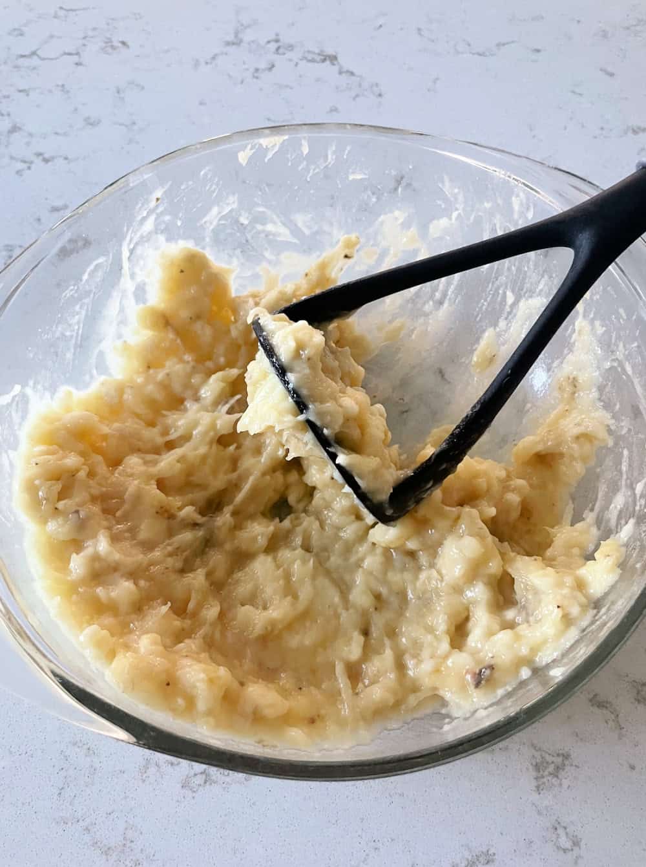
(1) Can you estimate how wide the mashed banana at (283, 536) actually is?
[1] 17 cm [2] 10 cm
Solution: [1] 17 cm
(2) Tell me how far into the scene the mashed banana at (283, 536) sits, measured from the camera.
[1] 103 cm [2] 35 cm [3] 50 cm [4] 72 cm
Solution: [2] 35 cm
